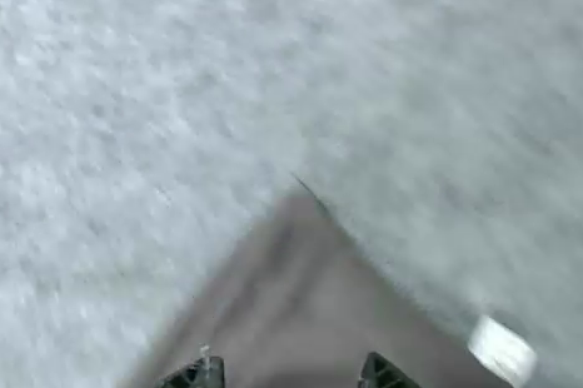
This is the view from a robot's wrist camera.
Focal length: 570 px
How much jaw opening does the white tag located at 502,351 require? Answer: That'd be about 1.3cm.
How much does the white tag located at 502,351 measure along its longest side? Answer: Probably 2.3cm.
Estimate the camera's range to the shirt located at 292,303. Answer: Roughly 16.9cm from the viewpoint.
